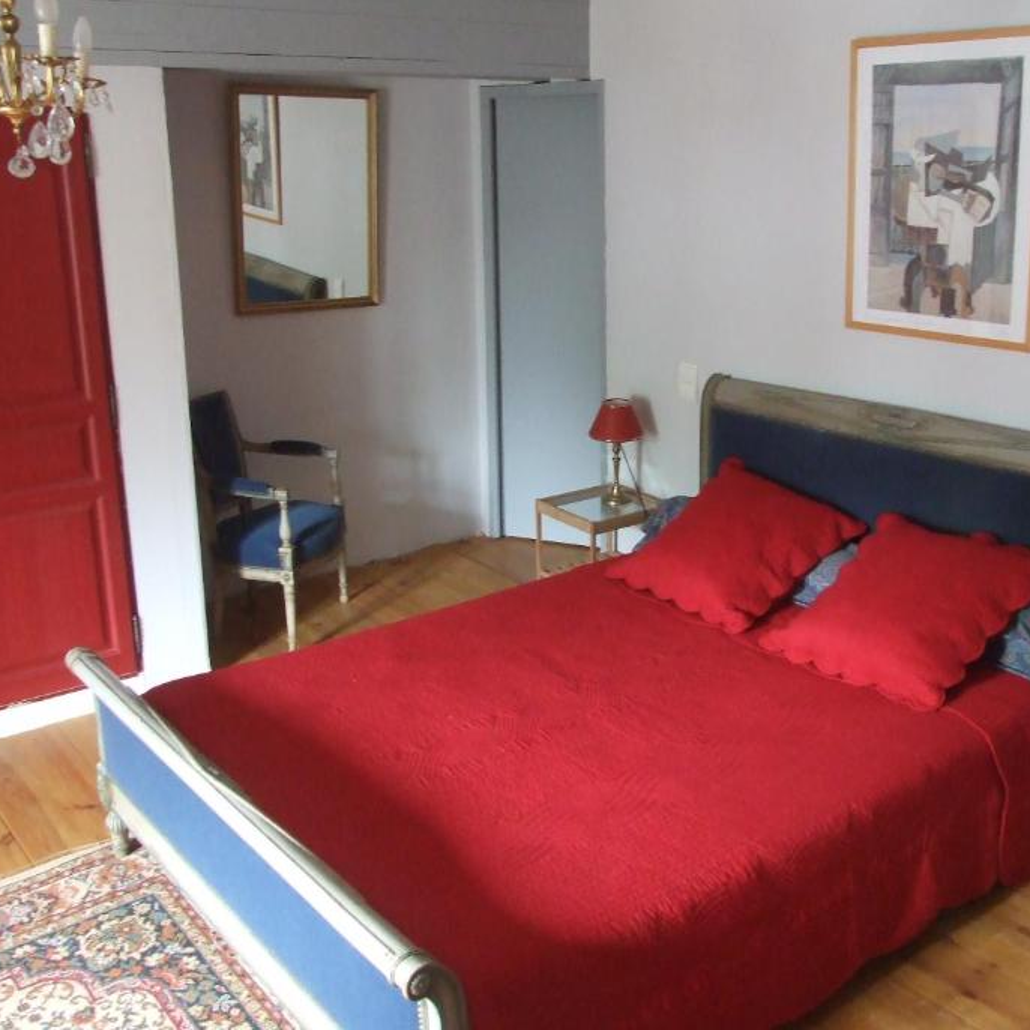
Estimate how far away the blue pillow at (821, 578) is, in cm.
350.6
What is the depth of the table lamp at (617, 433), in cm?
433.6
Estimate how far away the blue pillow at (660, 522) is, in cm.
403.9
